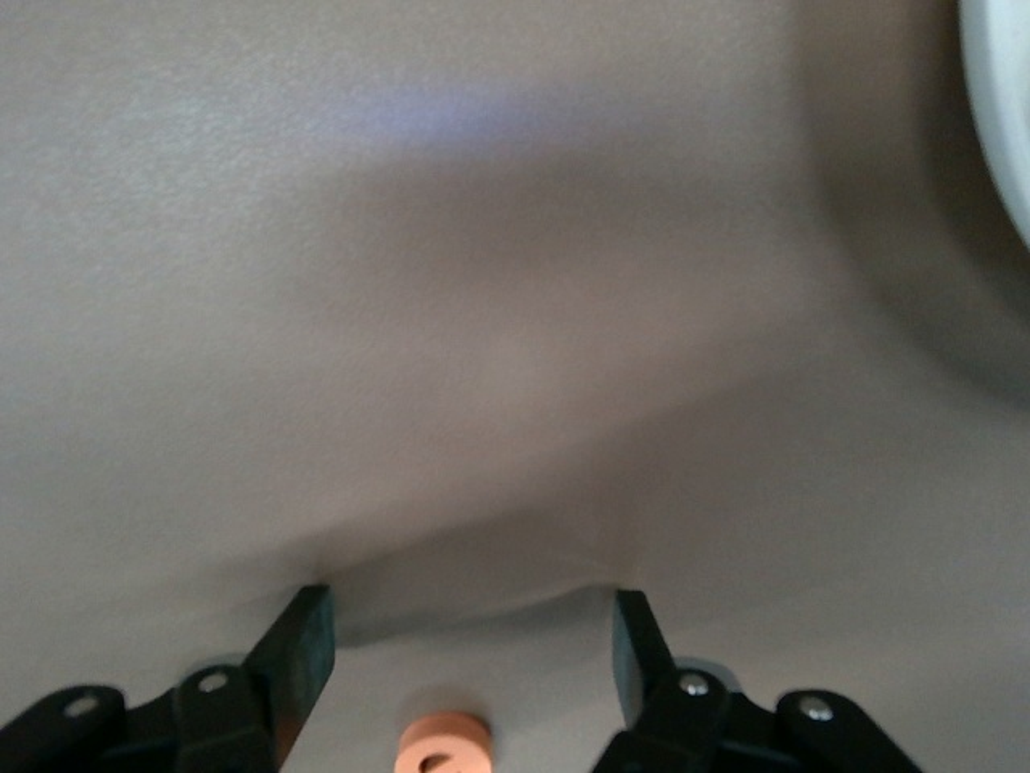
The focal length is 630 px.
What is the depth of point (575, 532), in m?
0.15
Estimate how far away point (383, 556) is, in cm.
14.9
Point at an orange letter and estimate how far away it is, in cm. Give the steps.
Pixel: (443, 743)
Edge pixels: (399, 741), (491, 741)
Span in pixels = 491 - 399 = 92 px
Actual span ≈ 2.4 cm
Depth = focal length * actual span / span in pixels = 630 * 2.4 / 92 = 16.4 cm
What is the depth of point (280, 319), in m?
0.13
